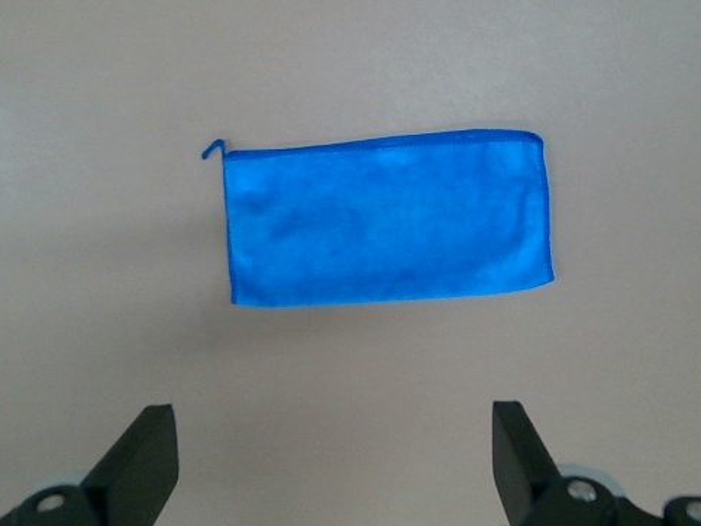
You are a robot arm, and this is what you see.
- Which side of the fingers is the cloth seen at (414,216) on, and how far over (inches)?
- right by 2.1 in
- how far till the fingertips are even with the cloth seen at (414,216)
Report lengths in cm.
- 35.9 cm
